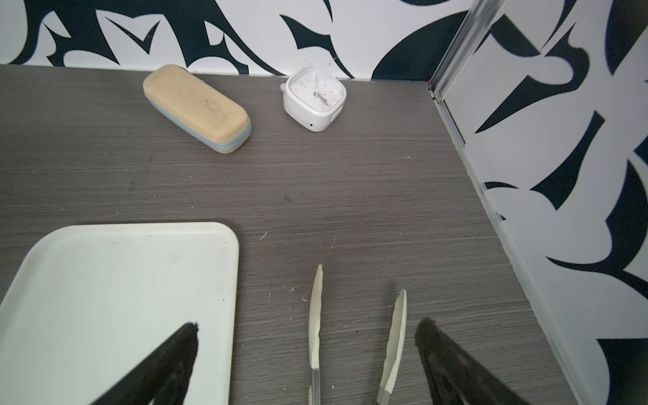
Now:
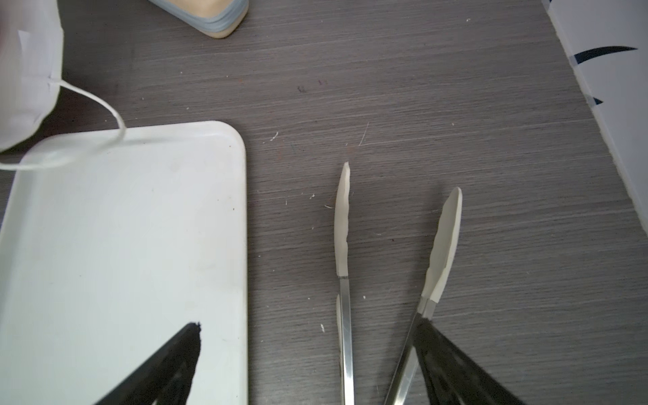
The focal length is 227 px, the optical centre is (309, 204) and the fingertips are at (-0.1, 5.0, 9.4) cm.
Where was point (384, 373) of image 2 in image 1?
out of view
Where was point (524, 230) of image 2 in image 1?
[457, 325]
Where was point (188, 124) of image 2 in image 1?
[192, 223]
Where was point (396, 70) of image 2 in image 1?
[359, 189]
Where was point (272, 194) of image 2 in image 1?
[258, 287]
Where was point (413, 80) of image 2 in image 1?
[371, 198]
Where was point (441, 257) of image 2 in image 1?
[394, 348]
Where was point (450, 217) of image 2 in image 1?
[399, 312]
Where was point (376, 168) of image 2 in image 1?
[344, 267]
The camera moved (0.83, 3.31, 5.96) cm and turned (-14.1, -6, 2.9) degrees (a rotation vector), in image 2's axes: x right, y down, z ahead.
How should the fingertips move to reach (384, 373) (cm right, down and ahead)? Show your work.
Match in image 1: out of view, so can't triangulate
Depth ≈ 18.0 cm
Right of the camera ≈ 6.0 cm
Down from the camera ≈ 12.5 cm
From the fingertips = (right, down, depth) - fingertips = (6.0, 12.5, 18.0) - (-0.1, 5.0, 9.4) = (6.1, 7.5, 8.6) cm
Between the fingers? no
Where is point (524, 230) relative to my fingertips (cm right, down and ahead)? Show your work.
Match in image 1: (457, 325)
Lens distortion: small
Corrected for the turn = (457, 325) rotated by (14.1, 6, -2.9) degrees = (482, 259)
Parallax in x = 482 - 524 = -42 px
Pixels from centre = 482 - 309 = 173 px
Depth = (focal length × move right - pixels from centre × move ahead) / parallax = (227 × 0.83 - 173 × 5.96) / (-42) = (188.41 - 1031.08) / (-42) = -842.67 / (-42) = 20.1 cm
Right of the camera ≈ 19.1 cm
Down from the camera ≈ 2.1 cm
From the fingertips = (right, down, depth) - fingertips = (19.1, 2.1, 20.1) - (-0.1, 5.0, 9.4) = (19.2, -2.9, 10.7) cm
Between the fingers? no
